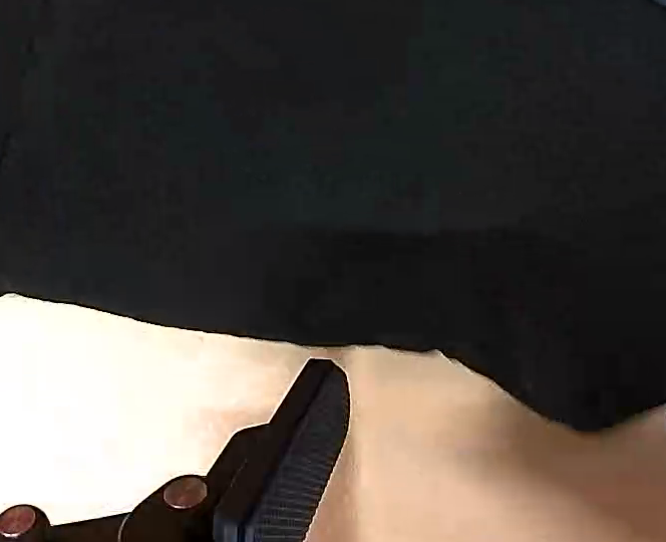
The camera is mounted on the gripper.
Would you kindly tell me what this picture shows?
A dark gripper finger with a ridged pad reaches up toward the edge of a large piece of black fabric lying on a pale surface.

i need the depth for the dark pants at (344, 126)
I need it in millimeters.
170

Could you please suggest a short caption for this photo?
Gripper beside black fabric

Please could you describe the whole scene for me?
A large piece of plain black fabric fills the upper part of the view, with its uneven lower edge resting against a pale surface. Part of a black gripper with a ridged pad and round fasteners comes in from the bottom. The surface is very bright on the left and turns a warmer beige, with some shadow, on the right.

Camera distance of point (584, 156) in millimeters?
152

